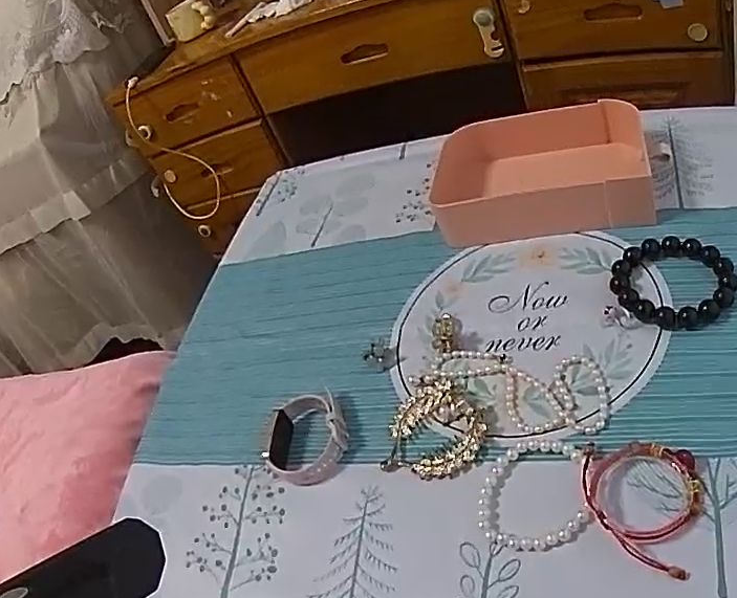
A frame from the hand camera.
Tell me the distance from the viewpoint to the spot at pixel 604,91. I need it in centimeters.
102.2 cm

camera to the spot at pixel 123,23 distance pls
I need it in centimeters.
143.9 cm

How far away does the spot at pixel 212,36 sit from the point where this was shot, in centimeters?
128.8 cm

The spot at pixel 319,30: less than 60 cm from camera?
nope

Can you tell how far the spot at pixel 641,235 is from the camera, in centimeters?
47.7 cm

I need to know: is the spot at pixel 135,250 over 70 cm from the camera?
yep

